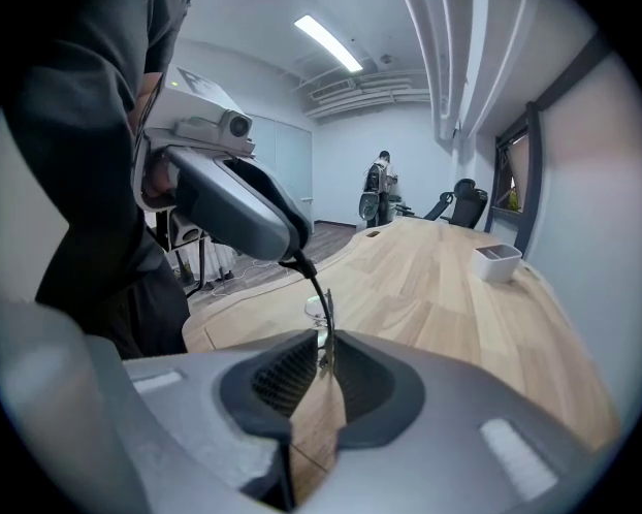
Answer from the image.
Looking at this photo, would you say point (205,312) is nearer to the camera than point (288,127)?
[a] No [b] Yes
[b]
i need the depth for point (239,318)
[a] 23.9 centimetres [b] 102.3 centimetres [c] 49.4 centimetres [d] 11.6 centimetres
[a]
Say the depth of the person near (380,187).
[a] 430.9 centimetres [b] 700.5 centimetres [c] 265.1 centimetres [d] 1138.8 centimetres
[c]
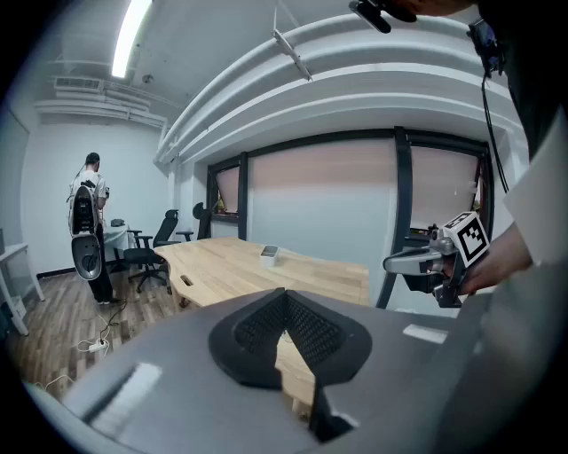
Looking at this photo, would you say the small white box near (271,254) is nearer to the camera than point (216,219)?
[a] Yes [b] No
[a]
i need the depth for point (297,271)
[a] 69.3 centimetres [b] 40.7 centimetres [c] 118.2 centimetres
[a]
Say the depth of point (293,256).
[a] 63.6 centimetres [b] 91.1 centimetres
[b]
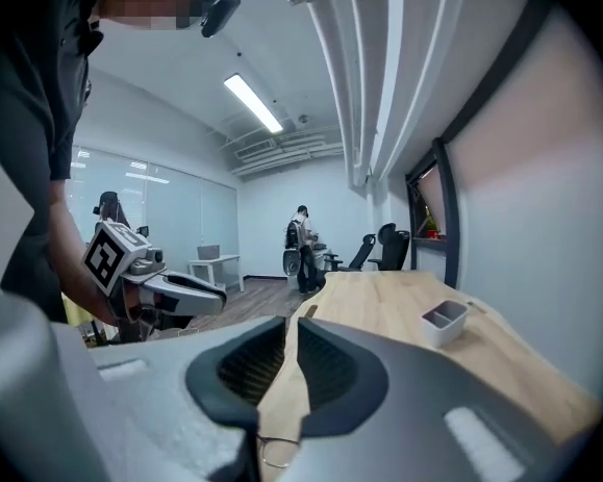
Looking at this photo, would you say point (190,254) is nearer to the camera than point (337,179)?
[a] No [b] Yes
[b]
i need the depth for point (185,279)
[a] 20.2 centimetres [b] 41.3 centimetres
[a]
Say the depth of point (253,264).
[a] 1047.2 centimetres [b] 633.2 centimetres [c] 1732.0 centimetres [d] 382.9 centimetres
[d]
